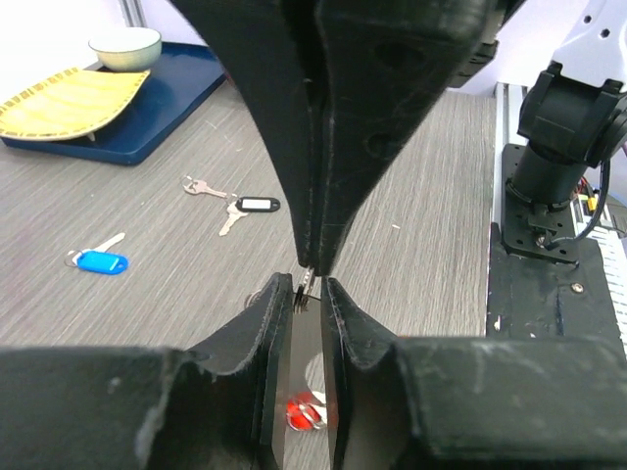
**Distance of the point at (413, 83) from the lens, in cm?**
6.5 cm

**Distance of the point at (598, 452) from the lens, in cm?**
2.9 cm

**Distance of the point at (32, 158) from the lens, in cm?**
48.5 cm

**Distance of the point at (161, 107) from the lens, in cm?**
57.5 cm

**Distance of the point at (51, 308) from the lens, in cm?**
33.0 cm

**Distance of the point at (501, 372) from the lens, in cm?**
3.3 cm

